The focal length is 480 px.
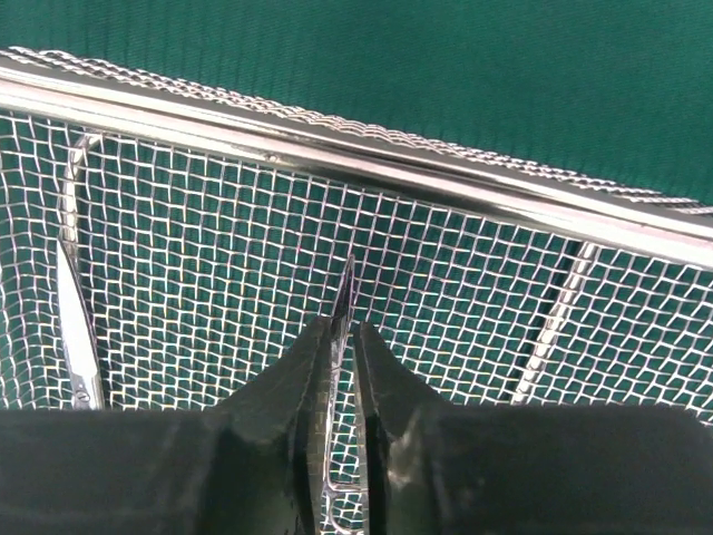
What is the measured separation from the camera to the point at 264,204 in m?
0.142

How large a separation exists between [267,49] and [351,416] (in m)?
0.122

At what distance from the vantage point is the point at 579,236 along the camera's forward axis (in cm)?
7.2

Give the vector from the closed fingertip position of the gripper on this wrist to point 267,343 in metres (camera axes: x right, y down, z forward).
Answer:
(-0.025, 0.006, 0.013)

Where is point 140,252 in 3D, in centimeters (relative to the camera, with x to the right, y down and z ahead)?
(-6.9, -0.5, 15.2)

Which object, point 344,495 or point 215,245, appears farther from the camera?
point 344,495

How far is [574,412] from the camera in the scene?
0.035 metres

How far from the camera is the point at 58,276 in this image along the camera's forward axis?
0.504ft

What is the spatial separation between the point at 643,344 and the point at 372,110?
112mm

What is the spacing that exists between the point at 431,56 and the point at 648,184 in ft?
0.230

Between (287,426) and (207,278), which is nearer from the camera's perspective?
(287,426)

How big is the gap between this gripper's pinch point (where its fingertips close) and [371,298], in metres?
0.015

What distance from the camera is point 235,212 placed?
14.2cm

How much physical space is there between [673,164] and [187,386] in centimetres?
17.0

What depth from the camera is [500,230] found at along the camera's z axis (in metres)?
0.140

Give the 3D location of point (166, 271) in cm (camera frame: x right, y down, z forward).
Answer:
(-6.1, 0.1, 15.3)

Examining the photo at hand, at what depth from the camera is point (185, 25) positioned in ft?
0.413

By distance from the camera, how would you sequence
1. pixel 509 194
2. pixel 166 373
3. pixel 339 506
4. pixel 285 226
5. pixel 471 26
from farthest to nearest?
pixel 339 506
pixel 166 373
pixel 285 226
pixel 471 26
pixel 509 194

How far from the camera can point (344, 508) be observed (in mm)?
194

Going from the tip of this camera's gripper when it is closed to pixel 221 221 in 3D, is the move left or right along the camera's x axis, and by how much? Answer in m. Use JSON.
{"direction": "left", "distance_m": 0.036}

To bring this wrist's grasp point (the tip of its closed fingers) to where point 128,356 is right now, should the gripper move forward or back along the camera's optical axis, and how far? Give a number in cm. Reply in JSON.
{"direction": "forward", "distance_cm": 2.2}

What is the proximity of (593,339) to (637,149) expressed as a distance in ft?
0.195

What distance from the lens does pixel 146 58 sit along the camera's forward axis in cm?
13.0

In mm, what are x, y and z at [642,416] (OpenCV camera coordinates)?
(21, 11, 35)

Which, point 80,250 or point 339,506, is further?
point 339,506

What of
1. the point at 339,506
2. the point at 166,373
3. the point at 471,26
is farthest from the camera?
the point at 339,506

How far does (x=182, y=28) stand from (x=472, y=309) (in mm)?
115
